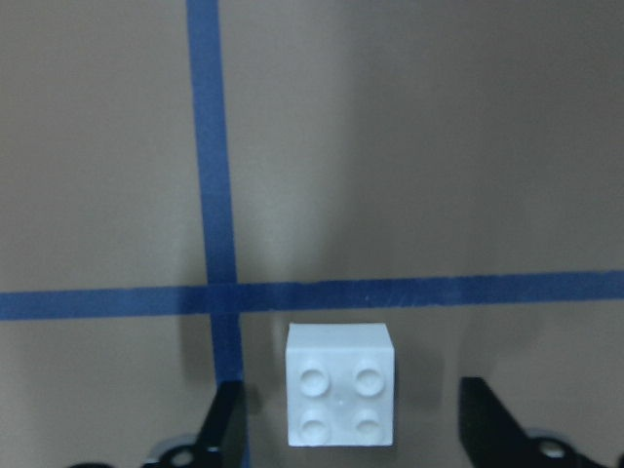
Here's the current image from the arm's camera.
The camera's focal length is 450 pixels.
Depth to point (206, 121), please. I need it in centimeters. Reply in plain English.
The depth of point (206, 121) is 14 cm.
what depth is point (461, 331) at
I need it in centimeters. Reply in plain English.
Along the camera's viewing axis, point (461, 331) is 15 cm out.
Say how far point (269, 348) is from point (152, 78). I need it in centimeters. Reply in plain English.
Point (152, 78) lies at a distance from point (269, 348) of about 10 cm.
What's the z-distance of point (58, 325) from the camera, in centimeters? Reply in plain English.
Point (58, 325) lies at roughly 16 cm from the camera.
From the viewpoint of this shot, is point (152, 78) under 7 cm away? True or false?
false
